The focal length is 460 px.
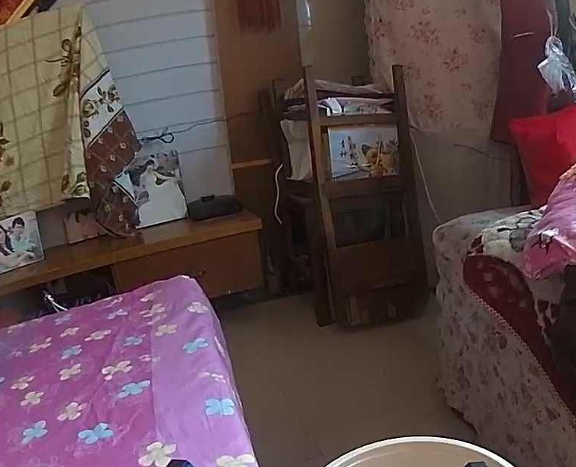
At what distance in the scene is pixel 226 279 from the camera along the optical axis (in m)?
1.666

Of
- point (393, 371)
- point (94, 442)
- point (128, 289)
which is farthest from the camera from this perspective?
point (128, 289)

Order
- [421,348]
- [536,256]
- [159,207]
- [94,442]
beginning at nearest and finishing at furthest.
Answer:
[94,442] < [536,256] < [421,348] < [159,207]

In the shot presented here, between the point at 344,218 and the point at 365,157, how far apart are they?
0.747ft

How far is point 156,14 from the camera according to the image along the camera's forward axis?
1695 mm

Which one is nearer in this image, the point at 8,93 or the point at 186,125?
the point at 8,93

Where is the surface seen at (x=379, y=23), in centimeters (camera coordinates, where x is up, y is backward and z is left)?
(85.9, -168.0, -33.6)

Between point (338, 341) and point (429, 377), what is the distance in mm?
381

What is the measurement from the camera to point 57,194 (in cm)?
161.7

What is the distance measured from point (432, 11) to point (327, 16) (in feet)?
1.702

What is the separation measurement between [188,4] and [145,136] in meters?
0.590

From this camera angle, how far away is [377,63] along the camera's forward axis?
1721mm

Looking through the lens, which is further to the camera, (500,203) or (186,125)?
(186,125)

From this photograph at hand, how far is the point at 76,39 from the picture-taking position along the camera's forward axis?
1.490m

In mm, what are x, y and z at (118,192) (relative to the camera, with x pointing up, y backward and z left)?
(174, -1632, 626)

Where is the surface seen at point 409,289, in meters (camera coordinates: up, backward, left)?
(-0.191, -1.591, -0.433)

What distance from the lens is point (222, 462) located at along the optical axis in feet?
1.236

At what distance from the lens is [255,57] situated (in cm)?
184.7

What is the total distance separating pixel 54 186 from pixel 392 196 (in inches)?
49.91

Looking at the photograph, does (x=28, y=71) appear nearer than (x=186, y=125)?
Yes

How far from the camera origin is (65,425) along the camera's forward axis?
46.1 cm

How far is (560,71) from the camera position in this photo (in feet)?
3.541

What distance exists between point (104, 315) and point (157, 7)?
1.432 metres
